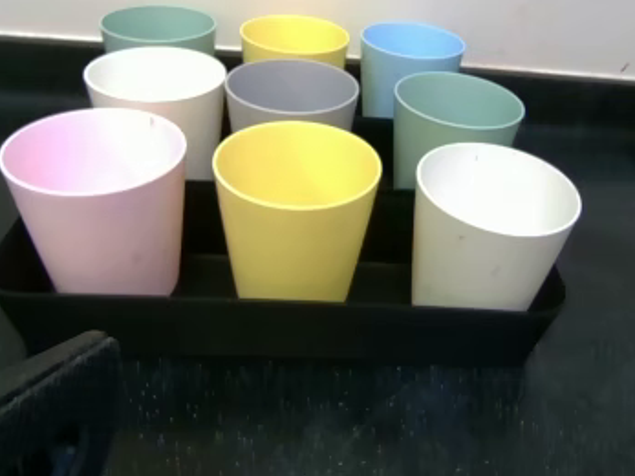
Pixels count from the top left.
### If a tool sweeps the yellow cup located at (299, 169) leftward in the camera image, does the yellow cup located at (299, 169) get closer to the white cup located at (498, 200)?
no

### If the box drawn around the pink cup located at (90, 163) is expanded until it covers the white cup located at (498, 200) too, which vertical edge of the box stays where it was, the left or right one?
left

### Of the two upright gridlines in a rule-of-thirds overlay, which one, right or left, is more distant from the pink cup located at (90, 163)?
right

